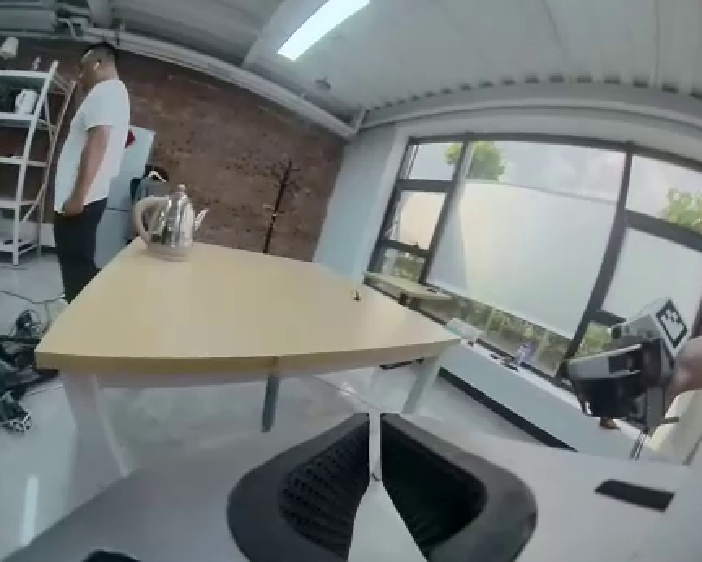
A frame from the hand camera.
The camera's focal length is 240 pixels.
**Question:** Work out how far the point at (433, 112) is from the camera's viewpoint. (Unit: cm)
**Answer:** Roughly 243 cm.

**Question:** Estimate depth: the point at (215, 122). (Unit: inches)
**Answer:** Roughly 101 in.

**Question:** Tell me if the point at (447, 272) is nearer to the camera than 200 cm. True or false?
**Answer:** False.

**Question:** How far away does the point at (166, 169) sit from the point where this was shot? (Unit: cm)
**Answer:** Roughly 243 cm.

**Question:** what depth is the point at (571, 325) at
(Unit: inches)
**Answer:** Roughly 60 in.

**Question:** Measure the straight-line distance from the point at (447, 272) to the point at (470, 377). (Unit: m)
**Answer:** Roughly 1.13 m.

